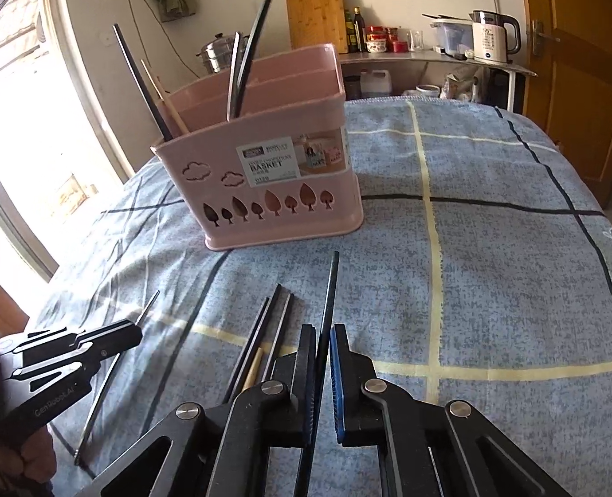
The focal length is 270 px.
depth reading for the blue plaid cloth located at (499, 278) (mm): 150
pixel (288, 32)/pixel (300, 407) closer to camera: pixel (300, 407)
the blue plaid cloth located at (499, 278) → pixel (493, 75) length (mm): 1442
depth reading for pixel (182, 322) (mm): 190
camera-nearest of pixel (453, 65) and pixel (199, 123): pixel (199, 123)
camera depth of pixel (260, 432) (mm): 58
